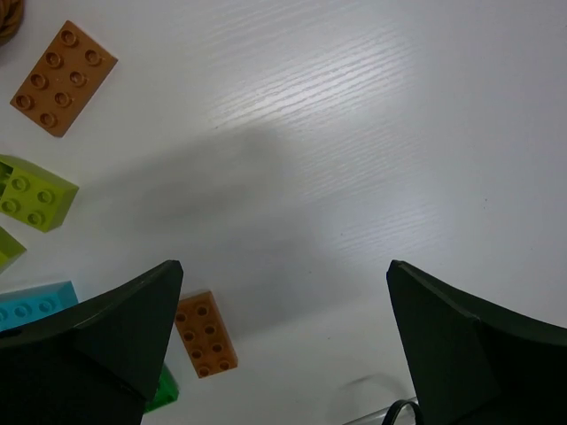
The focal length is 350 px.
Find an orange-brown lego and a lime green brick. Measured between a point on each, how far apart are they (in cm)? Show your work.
Orange-brown lego: pixel (73, 65), depth ≈ 21.0 cm
Lime green brick: pixel (36, 197), depth ≈ 21.3 cm
Offset across the image ≈ 8.4 cm
Depth offset = 21.3 - 21.0 = 0.3 cm
Total distance = sqrt(offset across the image^2 + depth offset^2) = sqrt(8.4^2 + 0.3^2) = 8.4 cm
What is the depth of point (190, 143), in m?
0.233
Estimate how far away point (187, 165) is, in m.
0.236
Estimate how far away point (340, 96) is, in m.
0.234
